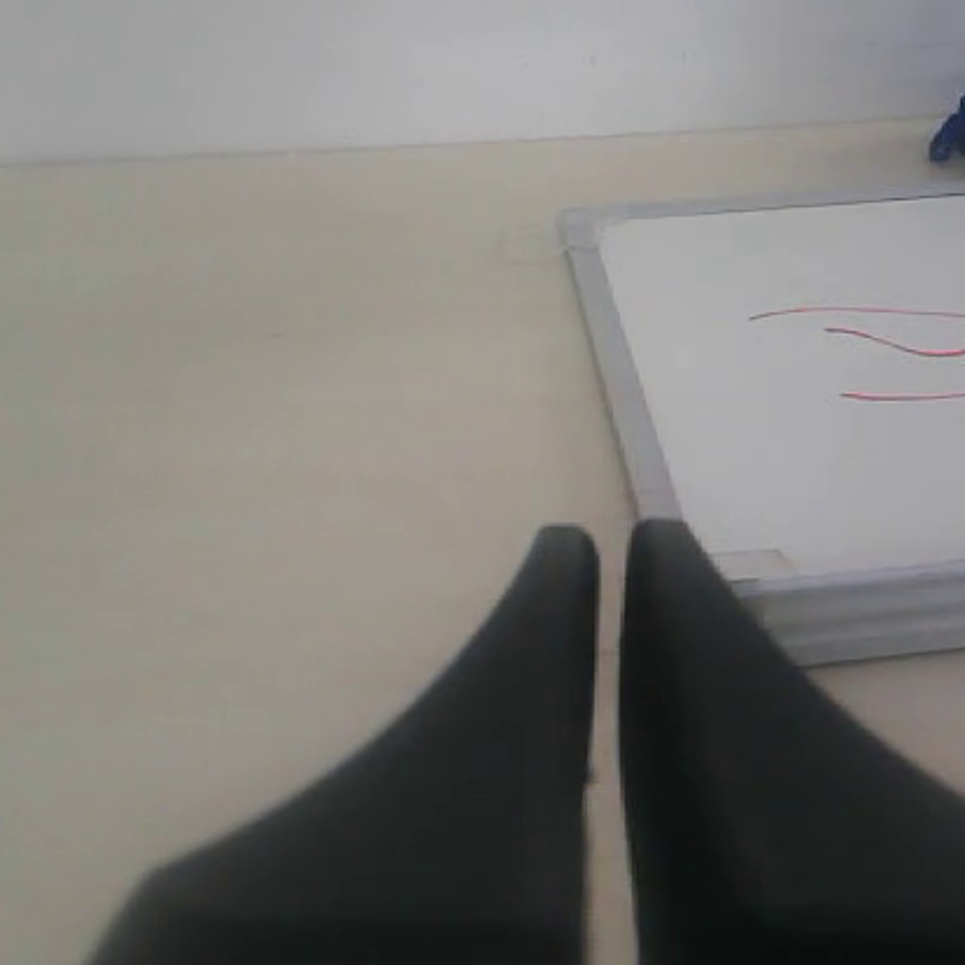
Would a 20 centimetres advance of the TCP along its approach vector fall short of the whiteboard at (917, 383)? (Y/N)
Y
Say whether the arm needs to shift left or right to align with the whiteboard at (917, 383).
The whiteboard at (917, 383)? right.
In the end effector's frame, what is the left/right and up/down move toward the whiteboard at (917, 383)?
It's 11.8 centimetres to the right and 10.0 centimetres down.
